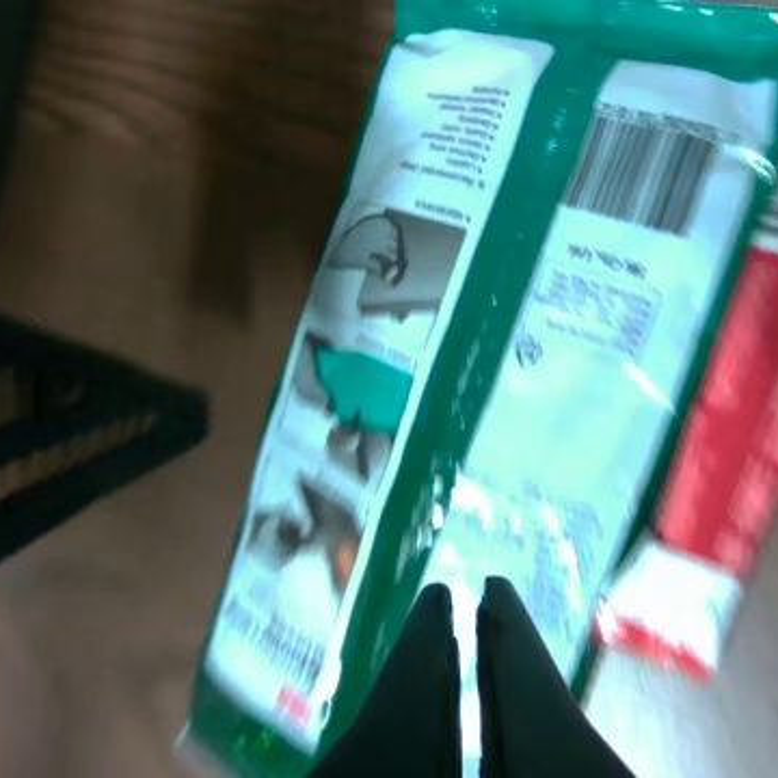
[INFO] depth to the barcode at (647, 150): 19 centimetres
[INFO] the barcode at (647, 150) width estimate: 3 centimetres
